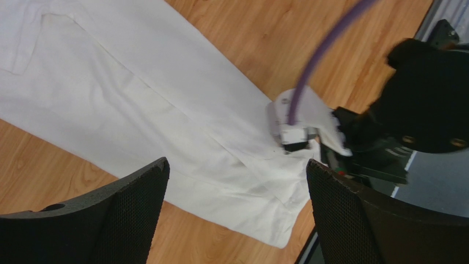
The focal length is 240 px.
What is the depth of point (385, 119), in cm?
14.5
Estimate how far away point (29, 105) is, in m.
0.27
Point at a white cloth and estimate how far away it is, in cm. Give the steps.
Location: (165, 99)
Edge pixels: (116, 176), (191, 25)
Size in pixels = √((191 − 116)² + (176 − 25)²) = 169 px
True size ≈ 22.3 cm
Distance from the camera = focal length × true size / size in pixels = 240 × 22.3 / 169 = 31.7 cm
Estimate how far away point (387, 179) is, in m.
0.23
